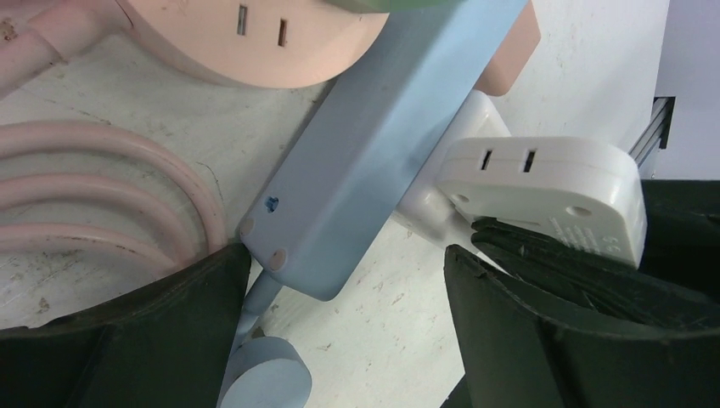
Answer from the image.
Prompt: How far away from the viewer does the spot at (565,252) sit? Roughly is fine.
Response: It's about 12cm away.

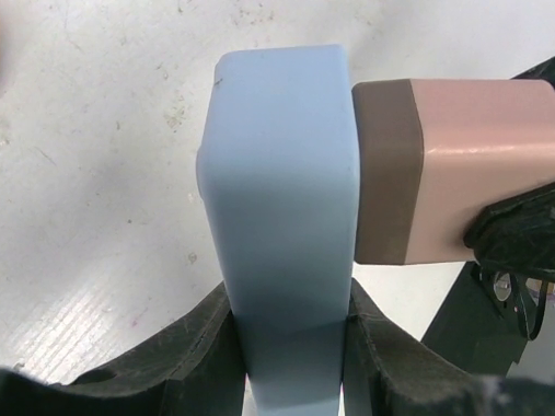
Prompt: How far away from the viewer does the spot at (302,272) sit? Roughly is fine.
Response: It's about 9cm away.

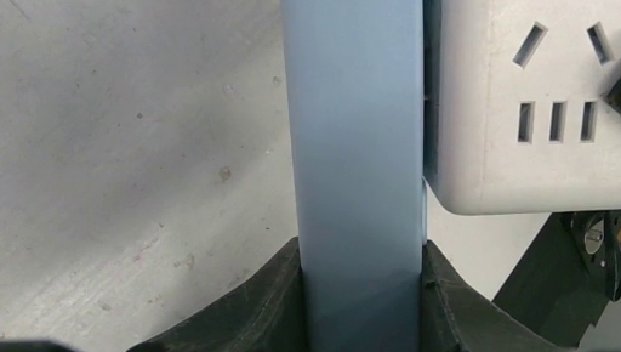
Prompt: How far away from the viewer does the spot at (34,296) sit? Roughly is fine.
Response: It's about 19cm away.

